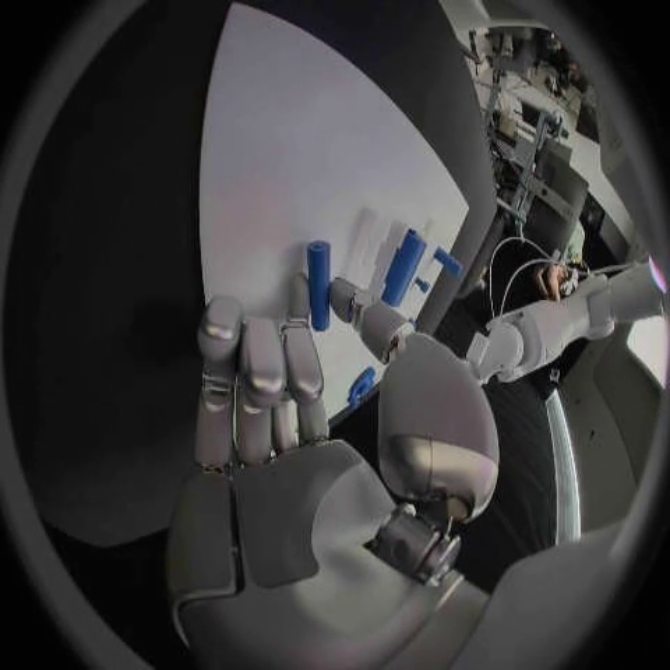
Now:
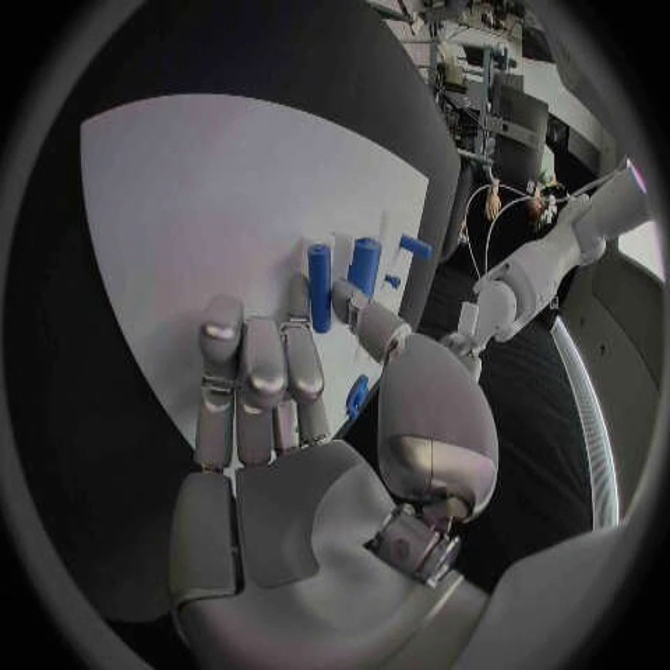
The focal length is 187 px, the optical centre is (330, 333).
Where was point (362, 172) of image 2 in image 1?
[423, 175]
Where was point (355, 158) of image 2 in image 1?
[421, 160]
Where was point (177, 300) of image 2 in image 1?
[260, 199]
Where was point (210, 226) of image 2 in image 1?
[308, 152]
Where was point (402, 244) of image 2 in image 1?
[436, 256]
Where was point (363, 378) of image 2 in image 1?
[372, 370]
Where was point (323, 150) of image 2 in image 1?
[401, 141]
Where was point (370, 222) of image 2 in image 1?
[417, 223]
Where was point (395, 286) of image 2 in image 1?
[423, 291]
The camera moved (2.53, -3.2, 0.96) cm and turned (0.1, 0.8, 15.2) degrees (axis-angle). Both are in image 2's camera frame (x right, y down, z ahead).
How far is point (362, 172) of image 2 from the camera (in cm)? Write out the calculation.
Match in image 1: (423, 175)
Lens distortion: too large to triangulate
Depth ≈ 13.5 cm
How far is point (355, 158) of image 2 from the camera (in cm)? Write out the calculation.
Match in image 1: (421, 160)
Lens distortion: too large to triangulate
Depth ≈ 12.3 cm
